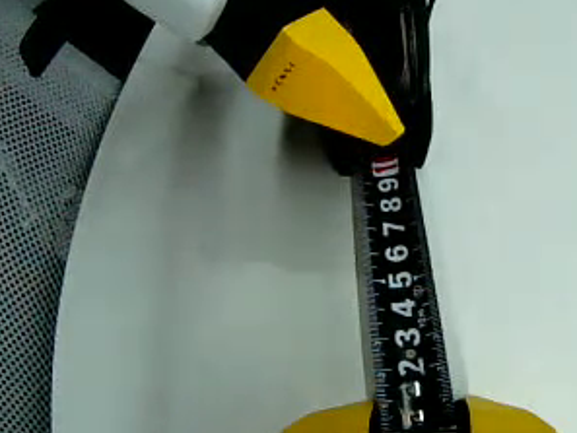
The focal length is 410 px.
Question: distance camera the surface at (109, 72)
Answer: 28.2 cm

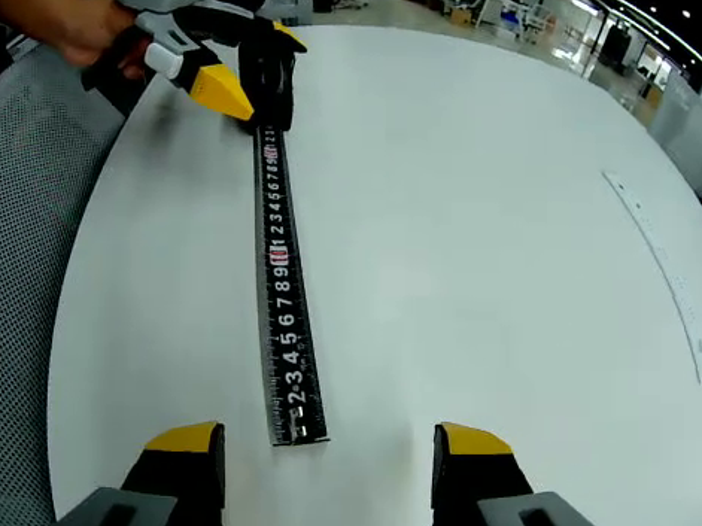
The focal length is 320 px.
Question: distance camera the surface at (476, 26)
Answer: 308.6 cm

